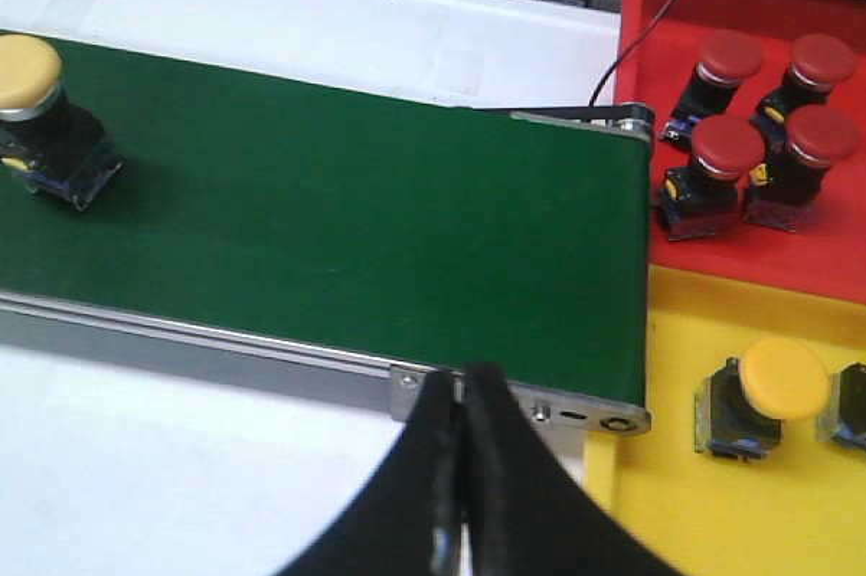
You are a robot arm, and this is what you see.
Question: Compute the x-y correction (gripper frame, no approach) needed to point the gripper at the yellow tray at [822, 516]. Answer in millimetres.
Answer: Right: 171 millimetres / down: 179 millimetres

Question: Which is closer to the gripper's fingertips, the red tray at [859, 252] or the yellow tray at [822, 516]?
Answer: The yellow tray

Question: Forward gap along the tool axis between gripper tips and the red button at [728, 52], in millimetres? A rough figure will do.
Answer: 319 millimetres

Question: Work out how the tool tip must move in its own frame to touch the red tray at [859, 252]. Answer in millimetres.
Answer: Right: 236 millimetres / down: 92 millimetres / forward: 300 millimetres

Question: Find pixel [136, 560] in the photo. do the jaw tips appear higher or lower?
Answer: Higher

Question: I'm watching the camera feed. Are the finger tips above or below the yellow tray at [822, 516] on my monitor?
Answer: Above

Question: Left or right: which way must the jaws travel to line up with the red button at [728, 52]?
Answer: Right

